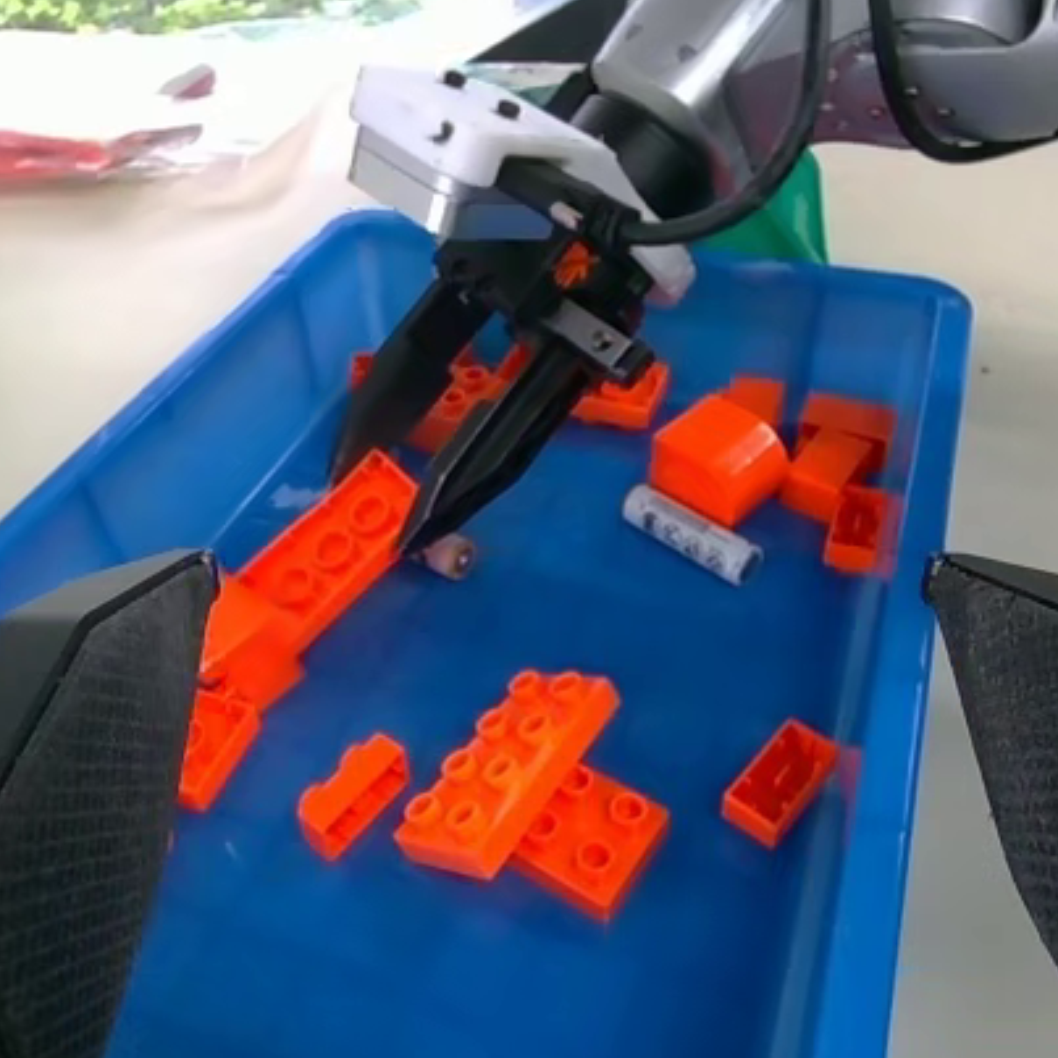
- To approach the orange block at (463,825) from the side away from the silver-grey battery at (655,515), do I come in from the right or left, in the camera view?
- left
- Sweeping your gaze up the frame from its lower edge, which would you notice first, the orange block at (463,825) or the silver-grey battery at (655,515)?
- the orange block
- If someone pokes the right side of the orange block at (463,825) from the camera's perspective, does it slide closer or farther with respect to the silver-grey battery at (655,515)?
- farther
